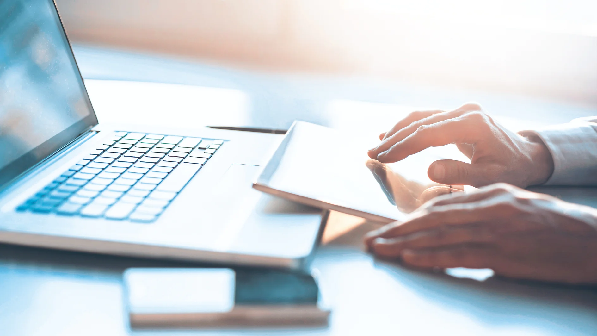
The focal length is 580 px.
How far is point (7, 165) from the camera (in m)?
0.48
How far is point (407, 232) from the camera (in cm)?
43.5
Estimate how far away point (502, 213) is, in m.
0.43
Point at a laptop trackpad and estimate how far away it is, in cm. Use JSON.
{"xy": [233, 202], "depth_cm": 46.3}
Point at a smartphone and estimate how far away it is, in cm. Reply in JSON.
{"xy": [222, 298], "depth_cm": 37.2}
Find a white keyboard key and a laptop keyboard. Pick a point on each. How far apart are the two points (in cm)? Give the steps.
White keyboard key: pixel (178, 177), depth ≈ 49.8 cm
Laptop keyboard: pixel (126, 178), depth ≈ 48.6 cm
Gap across the image ≈ 4.2 cm
Depth gap = 49.8 − 48.6 = 1.2 cm
Straight-line distance = √(gap across the image² + depth gap²) = √(4.2² + 1.2²) = 4.4 cm
